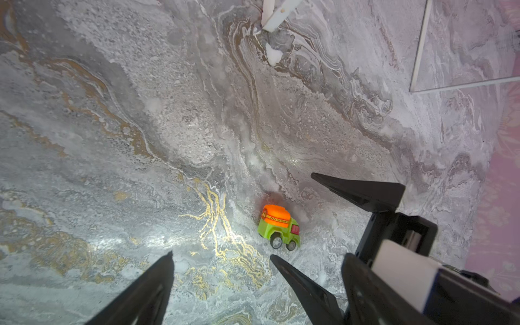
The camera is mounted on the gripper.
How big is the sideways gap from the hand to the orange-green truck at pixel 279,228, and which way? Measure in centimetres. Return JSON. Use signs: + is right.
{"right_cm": 2.2}
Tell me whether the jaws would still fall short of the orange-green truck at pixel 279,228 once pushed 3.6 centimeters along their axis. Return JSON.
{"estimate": true}
